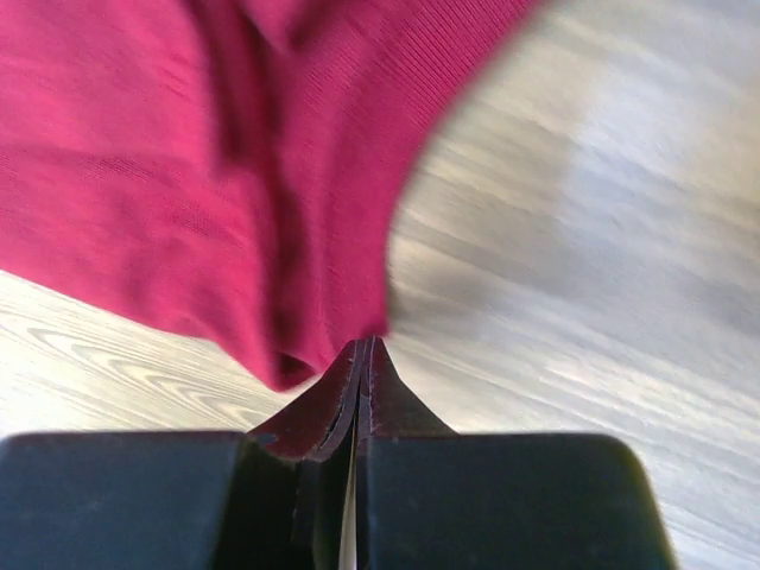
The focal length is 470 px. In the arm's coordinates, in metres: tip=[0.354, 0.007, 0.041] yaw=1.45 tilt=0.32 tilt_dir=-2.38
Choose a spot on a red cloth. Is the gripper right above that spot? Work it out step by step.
Red cloth: pixel (207, 154)
Going straight down, the gripper lands at: (372, 331)
Gap right in the picture ≈ -0.041 m
Gap up in the picture ≈ 0.061 m
Picture right, in the arm's axes = (cos(yaw), sin(yaw)) = (cos(1.45), sin(1.45)) = (0.121, 0.993)
Picture up, in the arm's axes = (-sin(yaw), cos(yaw)) = (-0.993, 0.121)
Move = gap right * picture right + gap up * picture up = -0.041 * (0.121, 0.993) + 0.061 * (-0.993, 0.121) = (-0.066, -0.033) m
Goal = tip + move = (0.354, 0.007) + (-0.066, -0.033) = (0.288, -0.026) m
Length of the move = sqrt((-0.066)^2 + (-0.033)^2) = 0.074 m
Lined up (within 0.02 m)? 0.074 >= 0.02, so no
